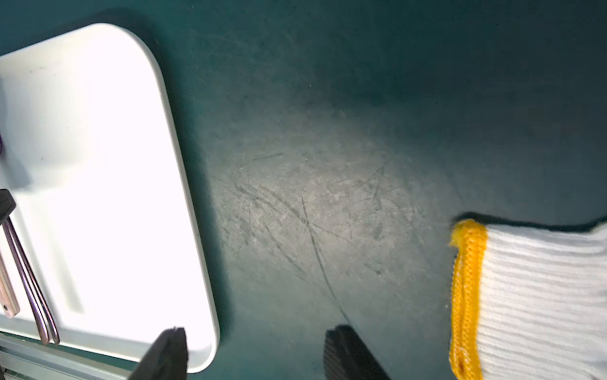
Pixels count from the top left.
By my estimate, the point at 509,219 is 0.164 meters from the camera.
The distance of the point at 191,336 from the point at 116,366 is about 0.101 meters.
The z-distance from the camera to the point at 191,336 is 0.228 meters.
From where the picture was taken, the point at 71,232 is about 0.230 meters away.
